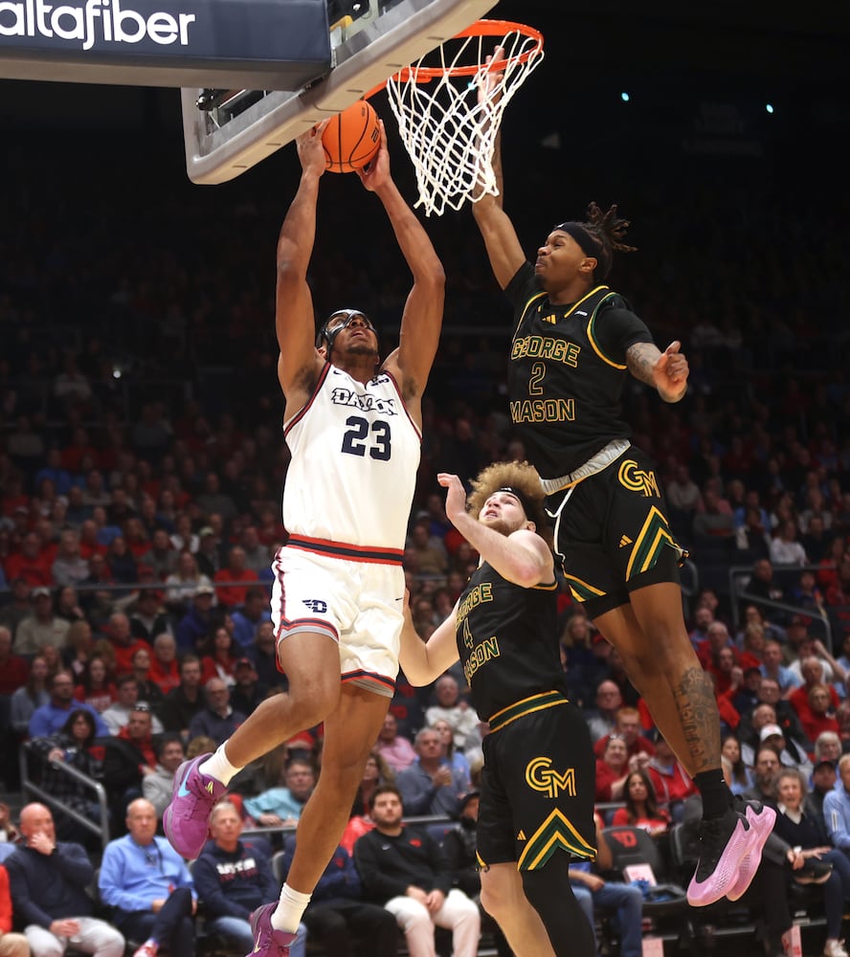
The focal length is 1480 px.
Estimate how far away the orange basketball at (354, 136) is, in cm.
592.6
